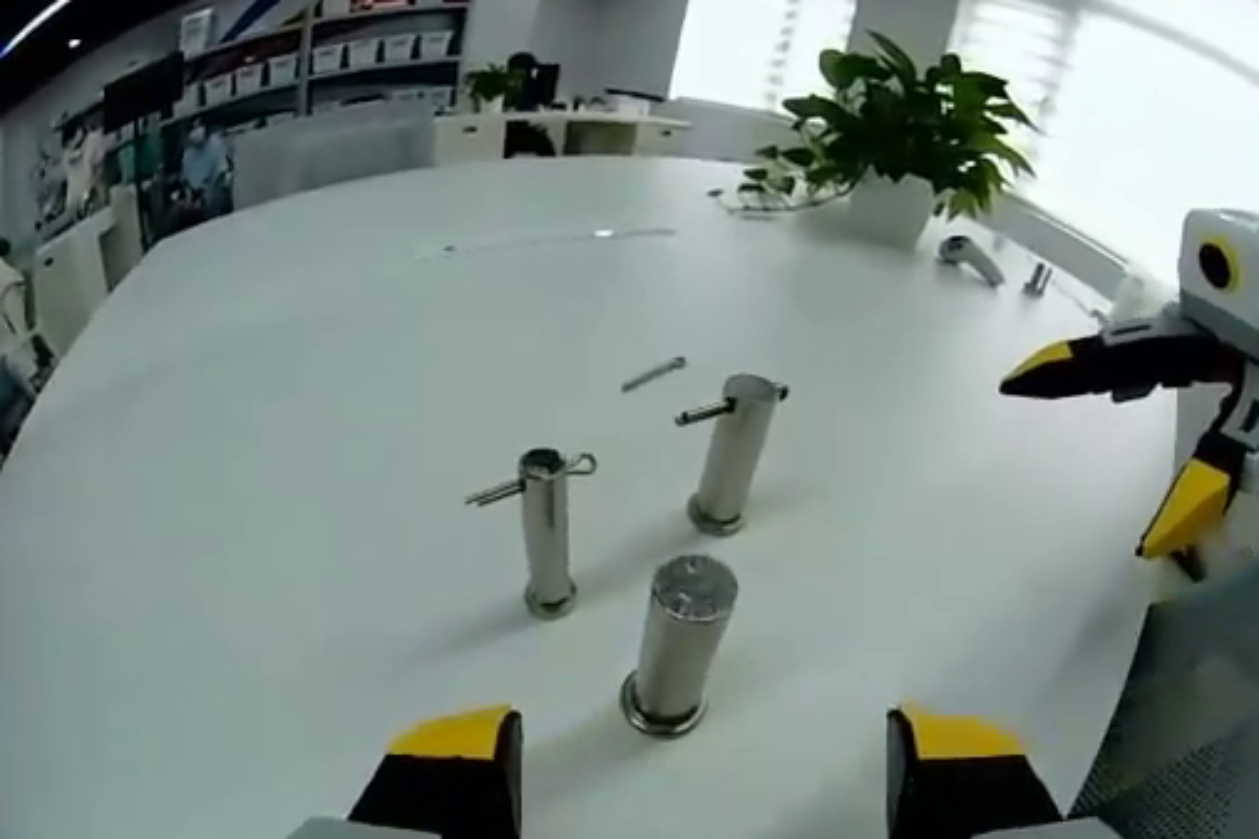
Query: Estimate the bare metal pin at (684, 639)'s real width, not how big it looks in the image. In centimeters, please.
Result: About 1.7 cm across.
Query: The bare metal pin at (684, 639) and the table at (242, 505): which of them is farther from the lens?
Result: The table, I'd say.
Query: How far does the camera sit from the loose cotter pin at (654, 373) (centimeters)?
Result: It's 30.1 cm away.
